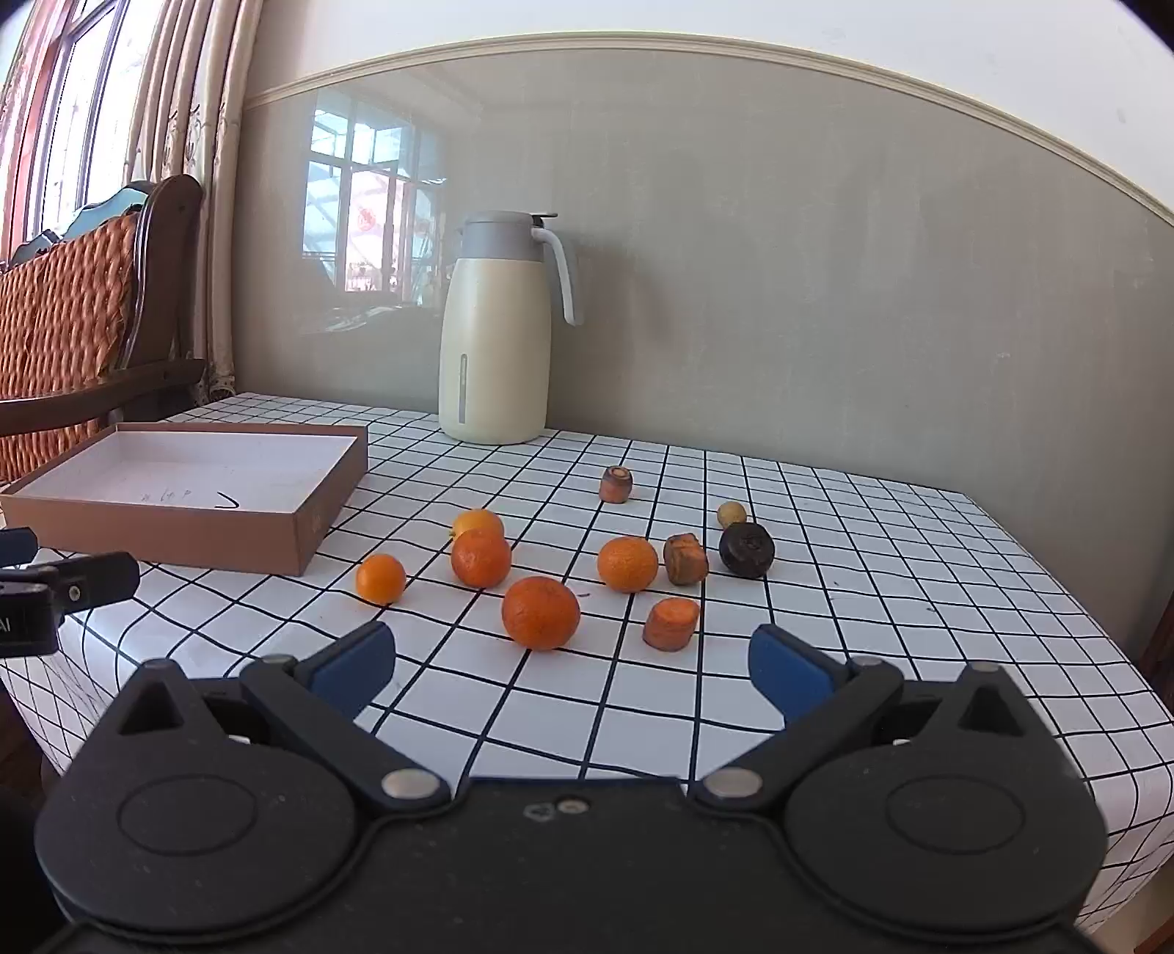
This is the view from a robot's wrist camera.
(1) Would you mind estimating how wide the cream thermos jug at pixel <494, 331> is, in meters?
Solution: 0.126 m wide.
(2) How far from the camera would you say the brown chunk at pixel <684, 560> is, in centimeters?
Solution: Close to 35.7 cm.
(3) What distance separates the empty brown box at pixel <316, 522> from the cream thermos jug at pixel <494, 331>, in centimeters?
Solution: Roughly 31.2 cm in a straight line.
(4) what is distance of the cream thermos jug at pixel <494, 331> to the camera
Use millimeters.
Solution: Estimated at 582 mm.
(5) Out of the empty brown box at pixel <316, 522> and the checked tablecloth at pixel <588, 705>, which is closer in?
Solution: The checked tablecloth is in front.
